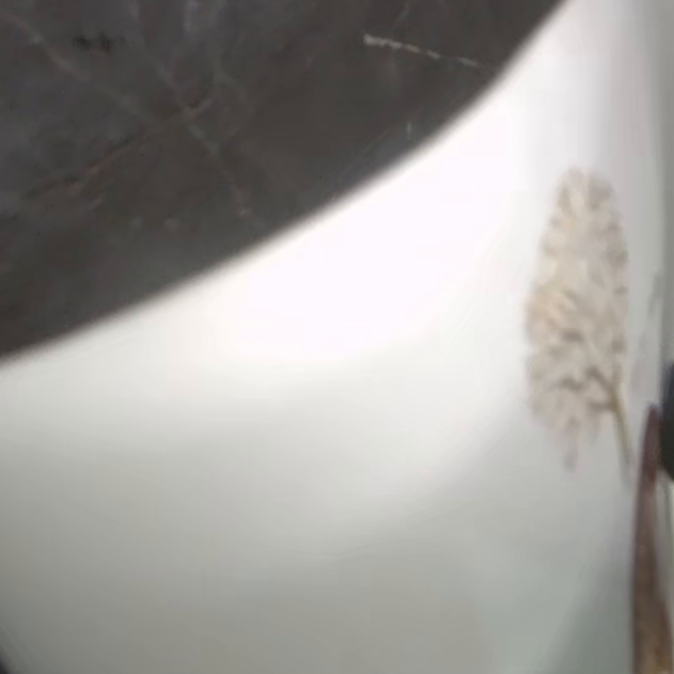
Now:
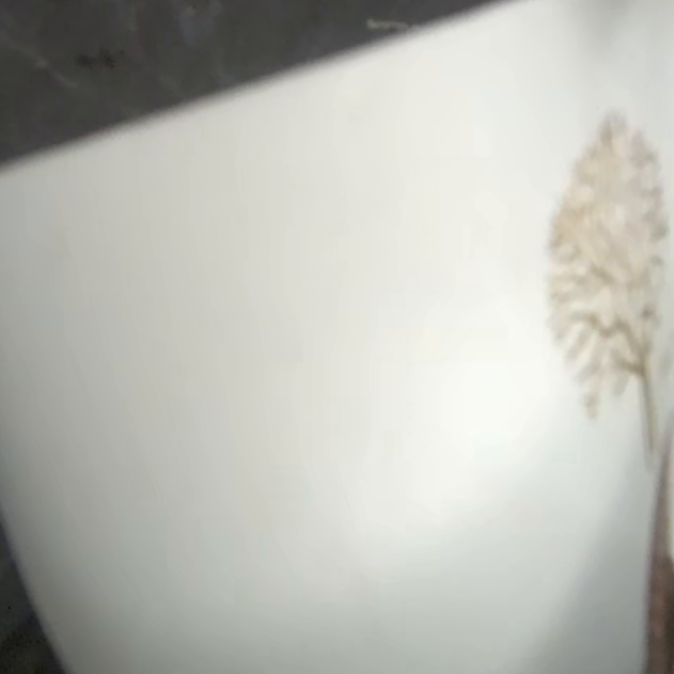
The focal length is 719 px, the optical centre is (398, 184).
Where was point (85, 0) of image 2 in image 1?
out of view
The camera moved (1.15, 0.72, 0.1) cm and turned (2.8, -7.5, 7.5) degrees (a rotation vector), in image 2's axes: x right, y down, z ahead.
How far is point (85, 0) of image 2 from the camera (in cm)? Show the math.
In image 1: out of view, so can't triangulate
Depth by eye ≈ 9.0 cm
